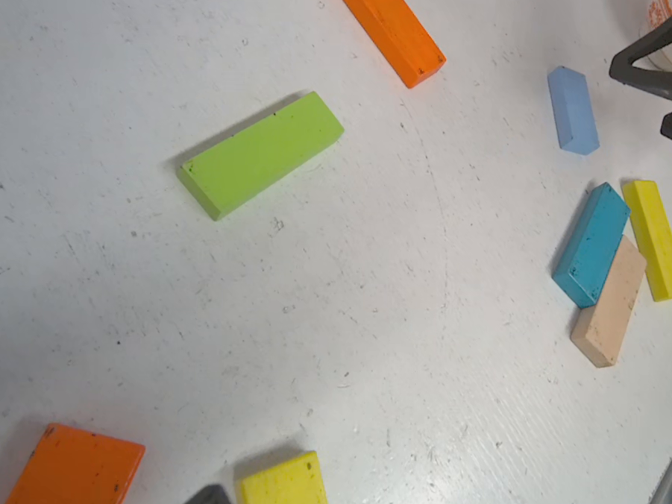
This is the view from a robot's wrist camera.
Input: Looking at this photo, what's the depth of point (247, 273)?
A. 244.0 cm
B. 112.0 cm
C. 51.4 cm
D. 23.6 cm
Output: D
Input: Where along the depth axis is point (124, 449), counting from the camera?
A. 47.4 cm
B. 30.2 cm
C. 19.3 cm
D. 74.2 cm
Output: C
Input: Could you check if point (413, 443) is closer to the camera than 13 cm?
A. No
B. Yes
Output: A
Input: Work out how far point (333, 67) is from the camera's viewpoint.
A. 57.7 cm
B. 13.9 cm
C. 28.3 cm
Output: C
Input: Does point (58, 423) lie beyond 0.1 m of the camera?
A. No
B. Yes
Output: B
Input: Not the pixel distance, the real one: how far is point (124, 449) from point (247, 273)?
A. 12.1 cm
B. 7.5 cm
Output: B
